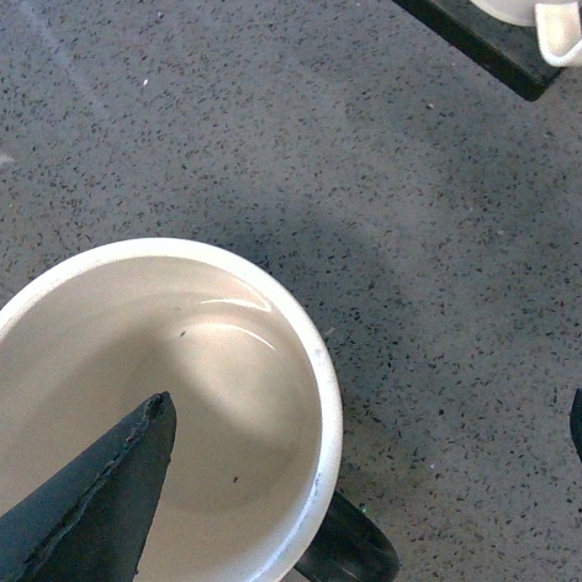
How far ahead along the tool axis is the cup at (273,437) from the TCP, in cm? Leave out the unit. 7.1
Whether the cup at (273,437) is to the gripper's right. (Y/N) N
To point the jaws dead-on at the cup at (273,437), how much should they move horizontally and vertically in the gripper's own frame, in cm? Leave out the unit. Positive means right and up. -2.7, -8.5
